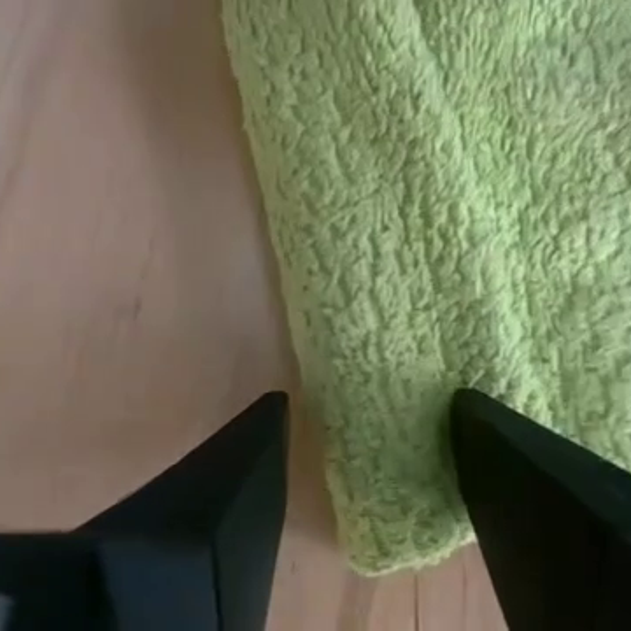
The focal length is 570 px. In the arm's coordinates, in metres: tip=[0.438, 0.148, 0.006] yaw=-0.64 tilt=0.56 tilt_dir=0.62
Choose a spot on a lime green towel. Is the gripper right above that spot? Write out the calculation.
Lime green towel: pixel (568, 174)
Going straight down, the gripper lands at: (369, 414)
Gap right in the picture ~ 0.050 m
Gap up in the picture ~ 0.056 m
Picture right, in the arm's axes = (cos(yaw), sin(yaw)) = (cos(-0.64), sin(-0.64)) = (0.802, -0.597)
Picture up, in the arm's axes = (-sin(yaw), cos(yaw)) = (0.597, 0.802)
Move = gap right * picture right + gap up * picture up = 0.050 * (0.802, -0.597) + 0.056 * (0.597, 0.802) = (0.074, 0.015) m
Goal = tip + move = (0.438, 0.148) + (0.074, 0.015) = (0.512, 0.163) m
Length of the move = sqrt(0.074**2 + 0.015**2) = 0.076 m
Lined up (within 0.02 m)? 0.076 >= 0.02, so no
